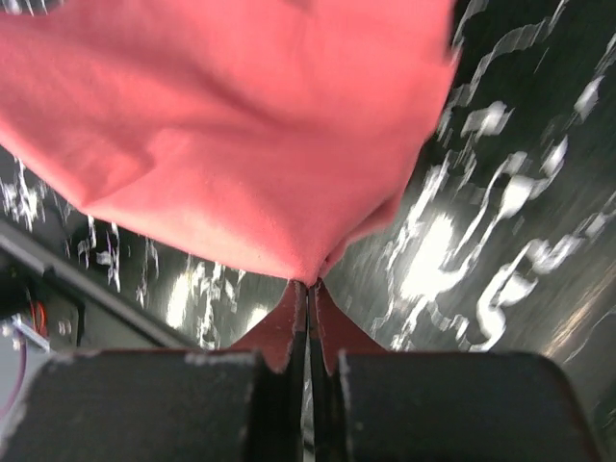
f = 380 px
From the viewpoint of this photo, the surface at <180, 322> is 14.9 inches away.
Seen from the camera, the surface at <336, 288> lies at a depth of 11.6 inches.
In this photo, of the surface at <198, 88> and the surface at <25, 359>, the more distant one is the surface at <25, 359>.
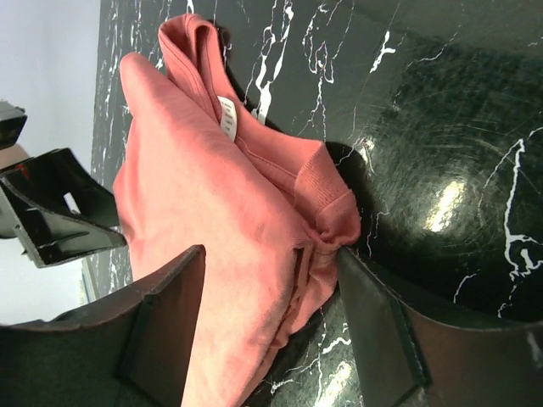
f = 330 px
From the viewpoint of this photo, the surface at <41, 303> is 33.7 inches away.
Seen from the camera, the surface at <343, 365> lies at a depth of 6.2 inches.
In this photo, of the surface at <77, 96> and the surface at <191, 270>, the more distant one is the surface at <77, 96>.
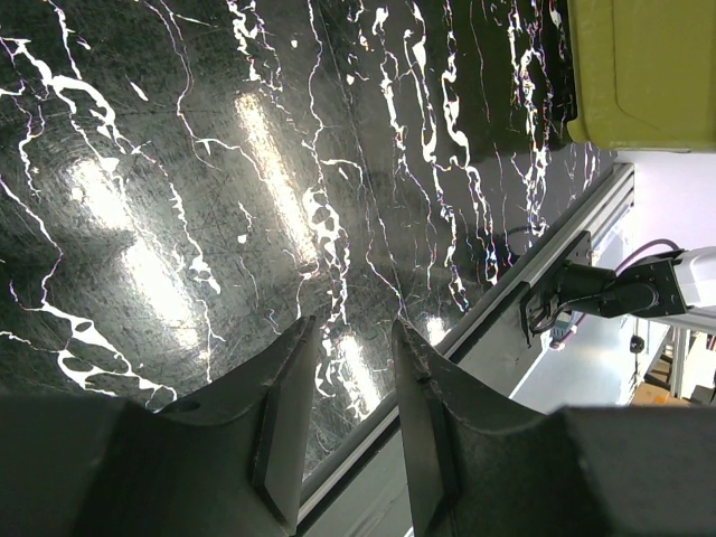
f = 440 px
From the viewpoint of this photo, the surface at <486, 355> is 19.6 inches away.
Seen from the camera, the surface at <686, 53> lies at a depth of 16.3 inches.
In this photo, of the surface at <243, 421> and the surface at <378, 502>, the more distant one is the surface at <378, 502>.
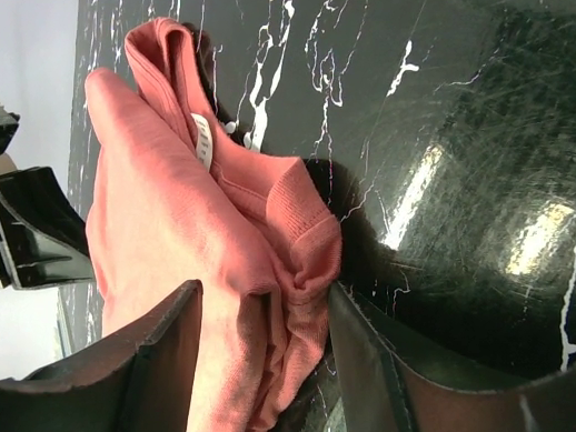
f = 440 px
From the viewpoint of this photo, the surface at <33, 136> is 26.5 inches away.
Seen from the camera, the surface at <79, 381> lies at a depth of 2.4 inches.
